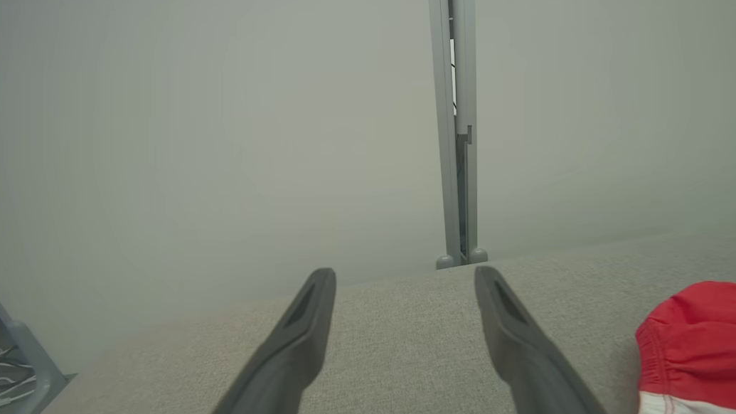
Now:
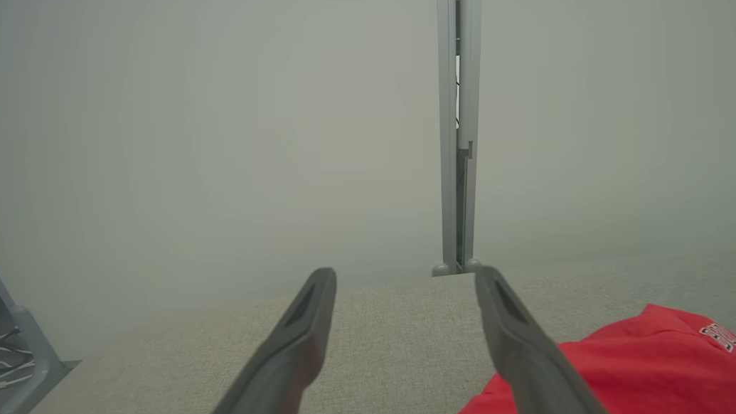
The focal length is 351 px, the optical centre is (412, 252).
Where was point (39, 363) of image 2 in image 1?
[40, 377]
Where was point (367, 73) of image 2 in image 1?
[357, 59]
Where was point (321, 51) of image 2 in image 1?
[307, 38]
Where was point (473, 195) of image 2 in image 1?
[474, 183]
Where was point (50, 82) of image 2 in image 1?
[28, 87]
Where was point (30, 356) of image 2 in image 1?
[32, 371]
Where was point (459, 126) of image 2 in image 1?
[456, 111]
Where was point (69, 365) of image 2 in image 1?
[69, 378]
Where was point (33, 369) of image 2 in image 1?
[35, 384]
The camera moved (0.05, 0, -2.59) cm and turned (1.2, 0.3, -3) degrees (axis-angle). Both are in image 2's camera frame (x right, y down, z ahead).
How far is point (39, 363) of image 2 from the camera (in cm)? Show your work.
In image 1: (40, 377)
Lens distortion: too large to triangulate
Depth ≈ 78.3 cm
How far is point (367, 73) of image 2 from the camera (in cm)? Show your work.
In image 1: (357, 59)
Lens distortion: small
Without the rotation = (357, 59) rotated by (-1.2, -0.3, 3) degrees = (366, 66)
Shift in y = 66 − 73 = -7 px, too small to triangulate
Depth ≈ 61.1 cm
